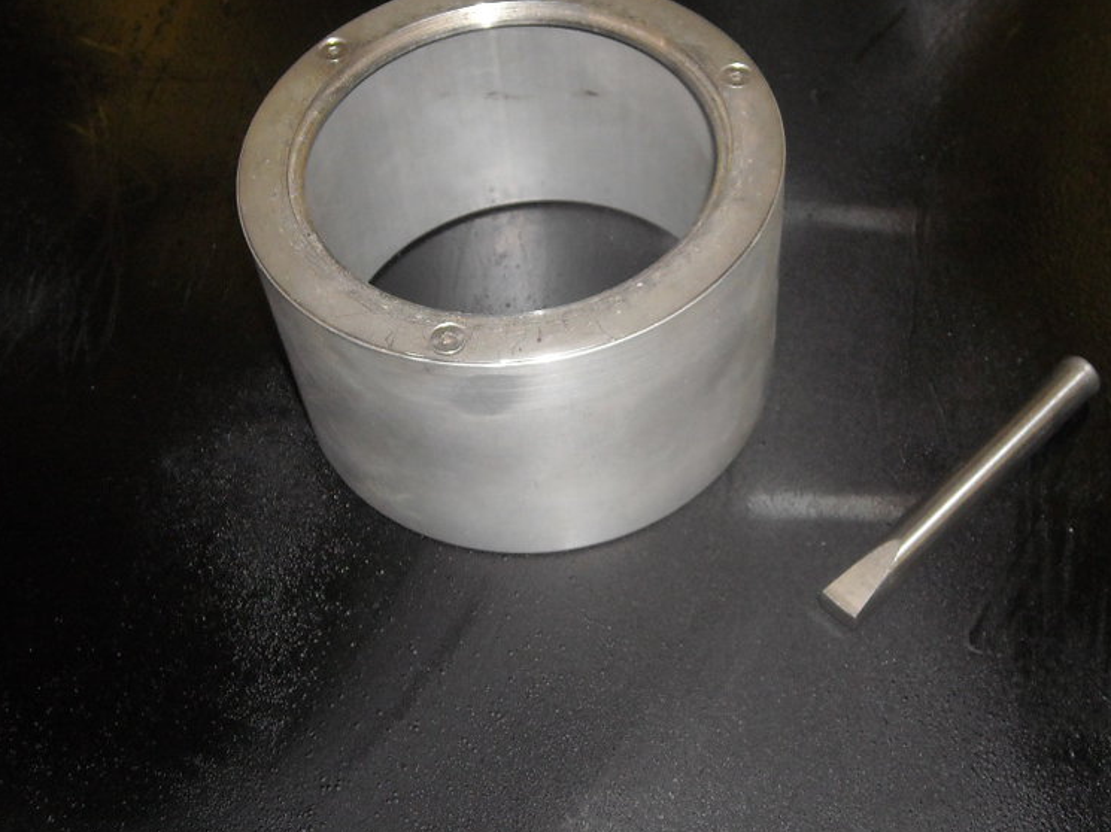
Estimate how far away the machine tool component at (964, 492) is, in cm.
35.8
